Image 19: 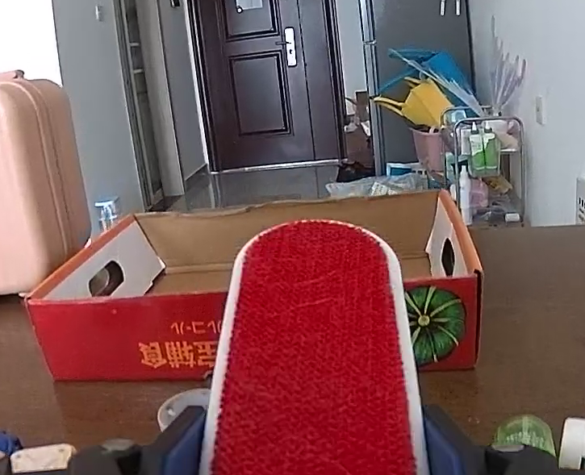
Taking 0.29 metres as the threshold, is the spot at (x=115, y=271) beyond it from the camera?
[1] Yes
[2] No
1
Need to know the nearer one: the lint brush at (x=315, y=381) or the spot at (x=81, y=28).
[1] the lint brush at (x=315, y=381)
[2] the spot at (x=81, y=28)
1
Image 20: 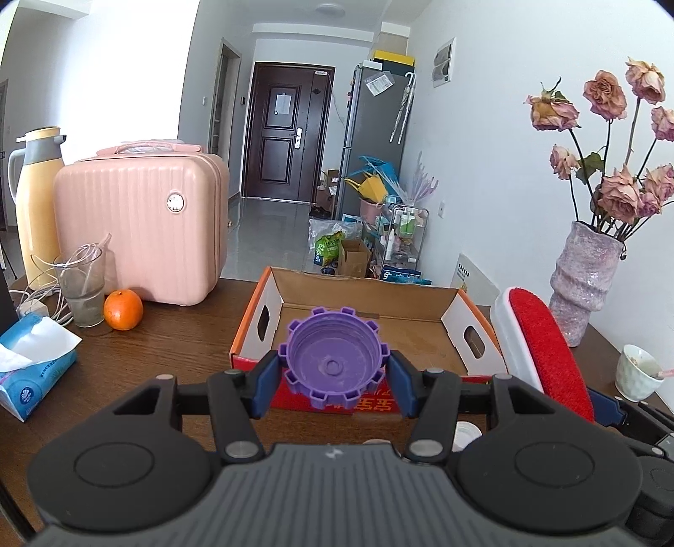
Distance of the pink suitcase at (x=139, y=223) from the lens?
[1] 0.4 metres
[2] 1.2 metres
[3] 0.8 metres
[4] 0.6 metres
1
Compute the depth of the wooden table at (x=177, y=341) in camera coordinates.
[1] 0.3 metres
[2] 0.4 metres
2
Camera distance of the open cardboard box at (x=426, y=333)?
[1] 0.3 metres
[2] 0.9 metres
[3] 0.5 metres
3
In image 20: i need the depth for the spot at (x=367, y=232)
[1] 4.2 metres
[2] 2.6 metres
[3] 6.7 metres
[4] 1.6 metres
2
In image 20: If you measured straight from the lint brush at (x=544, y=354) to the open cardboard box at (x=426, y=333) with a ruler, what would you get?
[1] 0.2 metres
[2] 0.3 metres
2
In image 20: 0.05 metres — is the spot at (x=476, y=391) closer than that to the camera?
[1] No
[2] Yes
1
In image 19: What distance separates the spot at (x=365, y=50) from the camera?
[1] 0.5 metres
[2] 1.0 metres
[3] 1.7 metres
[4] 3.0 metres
4
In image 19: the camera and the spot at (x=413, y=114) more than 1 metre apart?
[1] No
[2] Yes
2
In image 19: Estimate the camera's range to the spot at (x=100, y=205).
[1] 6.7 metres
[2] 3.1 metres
2
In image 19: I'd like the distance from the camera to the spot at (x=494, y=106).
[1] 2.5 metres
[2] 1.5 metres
1
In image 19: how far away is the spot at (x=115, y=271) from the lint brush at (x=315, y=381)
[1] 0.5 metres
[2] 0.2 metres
1
